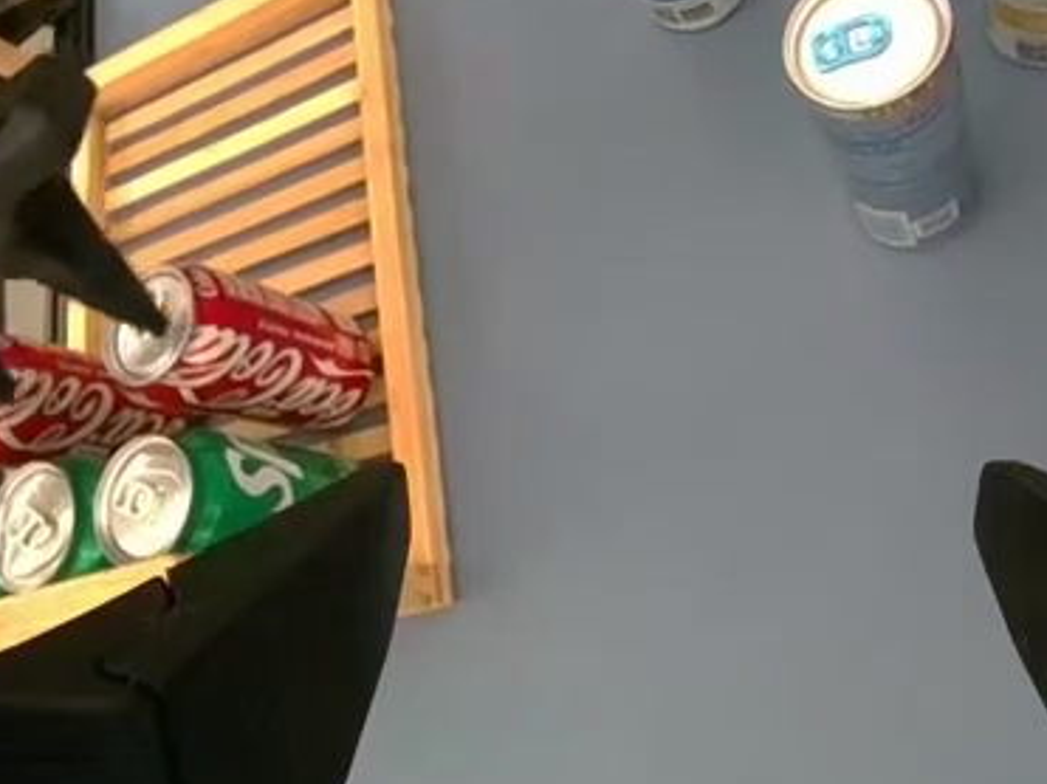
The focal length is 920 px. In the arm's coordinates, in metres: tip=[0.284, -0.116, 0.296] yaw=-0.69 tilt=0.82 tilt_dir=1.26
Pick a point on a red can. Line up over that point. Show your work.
Red can: pixel (235, 351)
Where the gripper would land: (907, 656)
Offset right in the picture ≈ -0.254 m
Offset up in the picture ≈ 0.124 m
Picture right, in the arm's axes = (cos(yaw), sin(yaw)) = (cos(-0.69), sin(-0.69)) = (0.771, -0.637)
Picture up, in the arm's axes = (-sin(yaw), cos(yaw)) = (0.637, 0.771)
Move = offset right * picture right + offset up * picture up = -0.254 * (0.771, -0.637) + 0.124 * (0.637, 0.771) = (-0.117, 0.257) m
New position = tip + move = (0.284, -0.116) + (-0.117, 0.257) = (0.167, 0.141) m
Distance to move = sqrt((-0.117)^2 + 0.257^2) = 0.282 m
Lined up before the move (within 0.02 m)? 0.282 >= 0.02, so no
